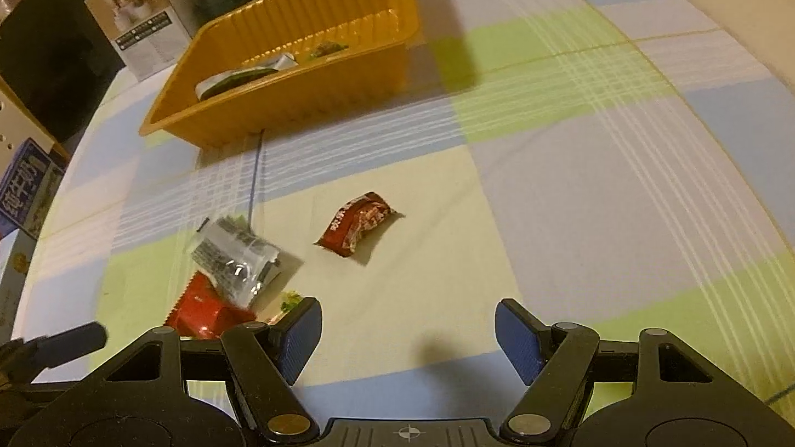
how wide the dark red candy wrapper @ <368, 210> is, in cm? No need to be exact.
2 centimetres
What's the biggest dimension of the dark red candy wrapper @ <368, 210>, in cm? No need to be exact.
5 centimetres
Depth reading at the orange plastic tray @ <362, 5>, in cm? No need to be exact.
43 centimetres
